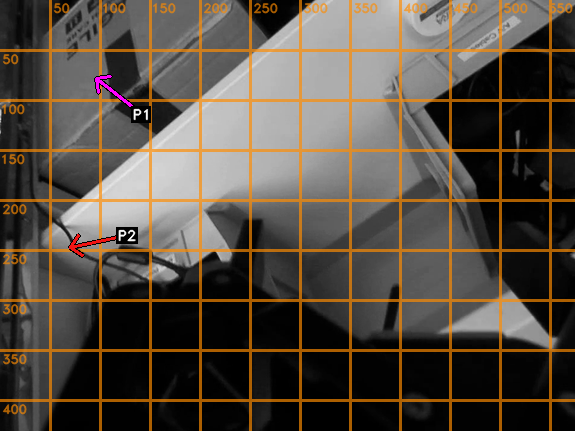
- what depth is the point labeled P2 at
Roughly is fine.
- 0.52 m.
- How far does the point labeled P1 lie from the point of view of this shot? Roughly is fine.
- 0.58 m.
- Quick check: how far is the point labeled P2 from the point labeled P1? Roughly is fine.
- 0.23 m.
